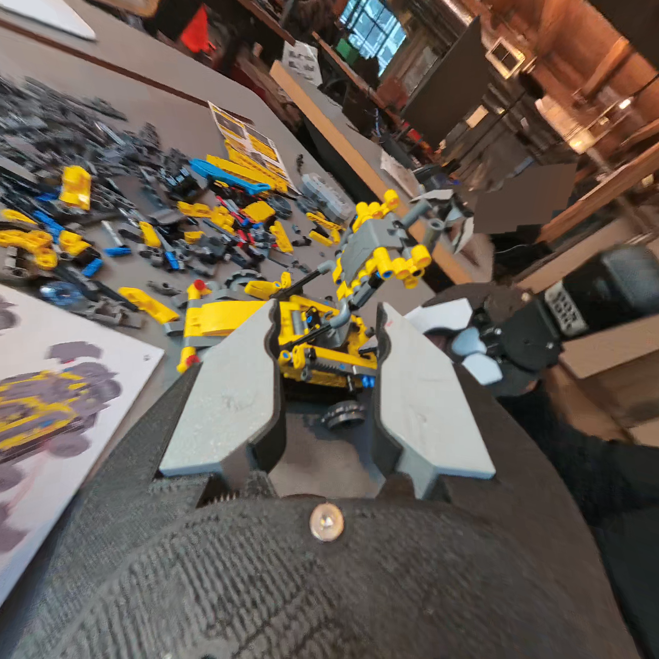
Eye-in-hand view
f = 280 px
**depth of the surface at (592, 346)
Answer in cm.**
Maybe 455.5 centimetres.

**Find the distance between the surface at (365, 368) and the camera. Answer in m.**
0.222 metres from the camera.

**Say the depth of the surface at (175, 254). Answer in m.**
Around 0.235 metres.

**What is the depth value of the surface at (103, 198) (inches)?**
About 8.6 inches from the camera.

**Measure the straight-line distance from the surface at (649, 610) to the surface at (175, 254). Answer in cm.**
Best guess: 47.0 centimetres.

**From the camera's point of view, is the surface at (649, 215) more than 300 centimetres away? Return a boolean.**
True

